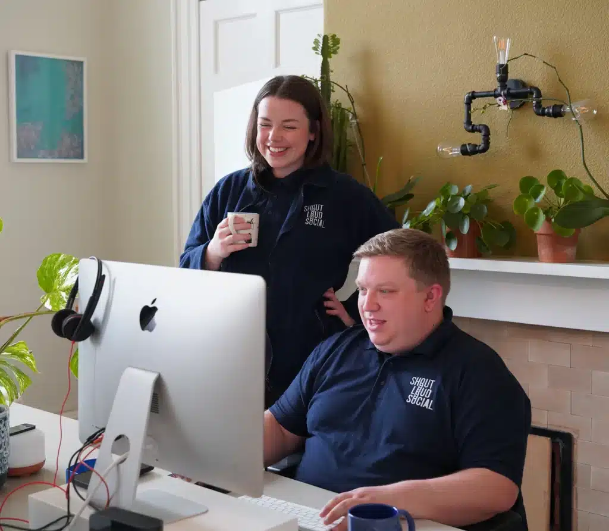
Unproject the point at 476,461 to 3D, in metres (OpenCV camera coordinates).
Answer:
(0.34, 0.38, 1.57)

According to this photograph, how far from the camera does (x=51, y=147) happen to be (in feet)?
14.1

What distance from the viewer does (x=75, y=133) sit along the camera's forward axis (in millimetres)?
4406

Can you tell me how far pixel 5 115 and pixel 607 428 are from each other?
3.22m

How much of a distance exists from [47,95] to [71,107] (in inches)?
5.9

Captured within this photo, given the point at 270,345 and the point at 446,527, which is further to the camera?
the point at 270,345

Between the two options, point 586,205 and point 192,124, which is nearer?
point 586,205

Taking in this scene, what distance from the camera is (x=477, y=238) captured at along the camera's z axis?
2883mm

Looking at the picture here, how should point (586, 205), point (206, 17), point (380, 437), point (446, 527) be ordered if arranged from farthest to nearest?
point (206, 17)
point (586, 205)
point (380, 437)
point (446, 527)

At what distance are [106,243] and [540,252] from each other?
2.75m

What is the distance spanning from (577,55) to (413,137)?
0.67 metres

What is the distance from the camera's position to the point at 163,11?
427cm

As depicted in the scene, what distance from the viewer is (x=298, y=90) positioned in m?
2.15

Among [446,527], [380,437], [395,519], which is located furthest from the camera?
[380,437]

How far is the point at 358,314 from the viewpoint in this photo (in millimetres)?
2264

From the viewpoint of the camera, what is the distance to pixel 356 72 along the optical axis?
321 cm

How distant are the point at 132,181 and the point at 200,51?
0.88 metres

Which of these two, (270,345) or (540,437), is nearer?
(270,345)

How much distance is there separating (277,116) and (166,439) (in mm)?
1096

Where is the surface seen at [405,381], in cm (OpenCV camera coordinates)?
(22, 25, 173)

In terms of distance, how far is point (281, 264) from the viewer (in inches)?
85.0

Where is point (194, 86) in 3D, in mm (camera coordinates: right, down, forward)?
(-570, -929, 4152)

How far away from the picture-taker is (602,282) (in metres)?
2.61
